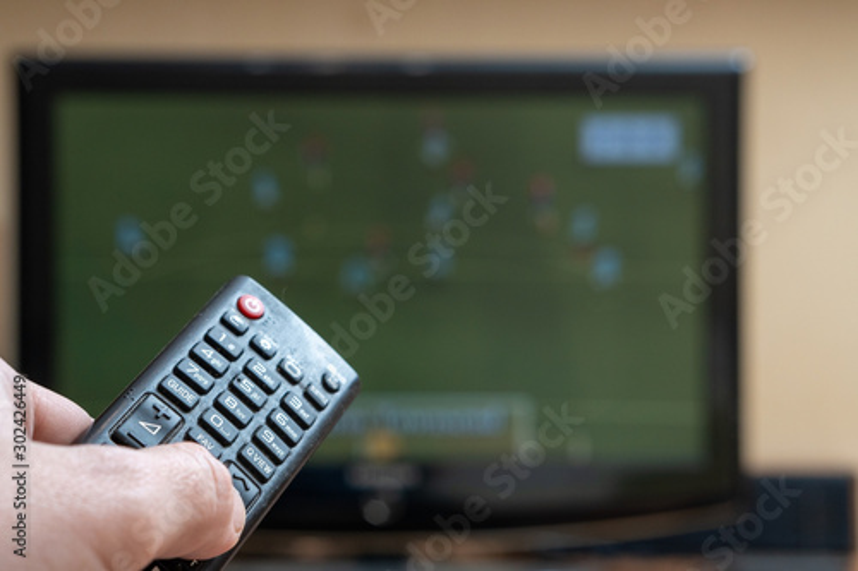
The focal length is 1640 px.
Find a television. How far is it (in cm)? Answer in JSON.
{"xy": [414, 268], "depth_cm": 174.8}
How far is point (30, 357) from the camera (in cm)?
175.5
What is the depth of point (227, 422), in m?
1.220
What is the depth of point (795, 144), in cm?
216.7
